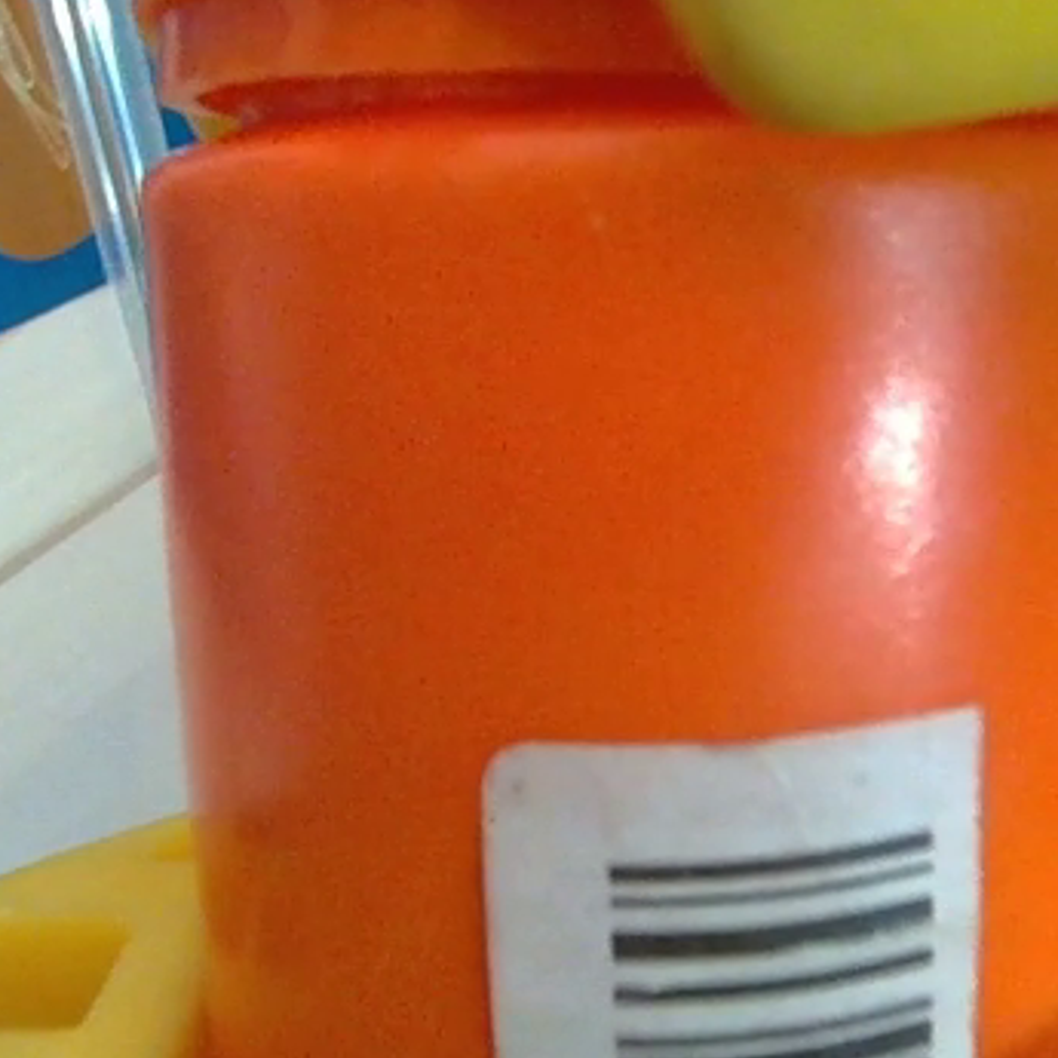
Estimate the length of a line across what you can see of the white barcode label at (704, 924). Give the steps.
Real size: about 2.2 cm
Edges: (489, 924), (979, 924)
Size in the image = 979 - 489 = 490 px
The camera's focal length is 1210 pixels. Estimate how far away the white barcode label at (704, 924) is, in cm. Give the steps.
Depth = focal length * real size / size in the image = 1210 * 2.2 / 490 = 5.4 cm
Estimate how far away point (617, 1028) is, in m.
0.05
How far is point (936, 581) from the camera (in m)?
0.05
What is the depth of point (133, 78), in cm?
76.1
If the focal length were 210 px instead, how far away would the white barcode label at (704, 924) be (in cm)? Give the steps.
Depth = focal length * real size / size in the image = 210 * 2.2 / 490 = 0.9 cm
